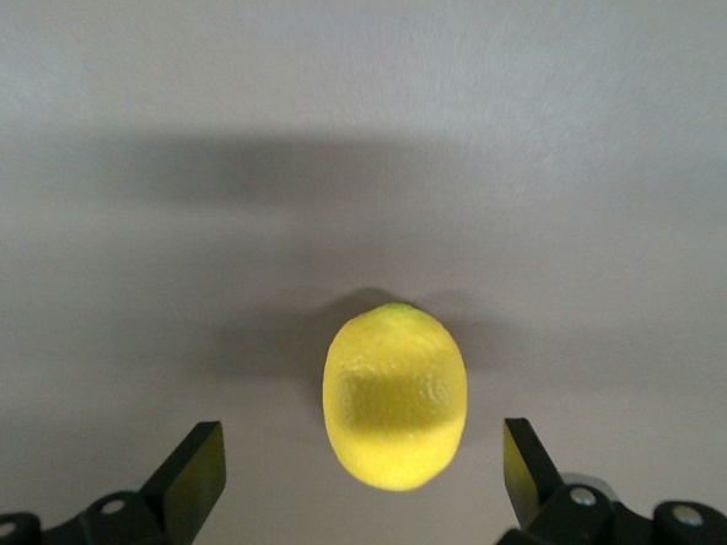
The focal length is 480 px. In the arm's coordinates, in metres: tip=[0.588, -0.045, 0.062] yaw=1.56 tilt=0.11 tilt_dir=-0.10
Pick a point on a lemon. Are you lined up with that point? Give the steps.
Lemon: pixel (394, 384)
Where the gripper would land: (364, 425)
Offset right in the image ~ 0.011 m
Offset up in the image ~ 0.015 m
Image right, in the arm's axes = (cos(yaw), sin(yaw)) = (cos(1.56), sin(1.56)) = (0.011, 1.000)
Image up, in the arm's axes = (-sin(yaw), cos(yaw)) = (-1.000, 0.011)
Move = offset right * image right + offset up * image up = 0.011 * (0.011, 1.000) + 0.015 * (-1.000, 0.011) = (-0.015, 0.011) m
Target = tip + move = (0.588, -0.045) + (-0.015, 0.011) = (0.573, -0.034) m
Length of the move = sqrt((-0.015)**2 + 0.011**2) = 0.019 m
Lined up (within 0.02 m)? 0.019 < 0.02, so yes
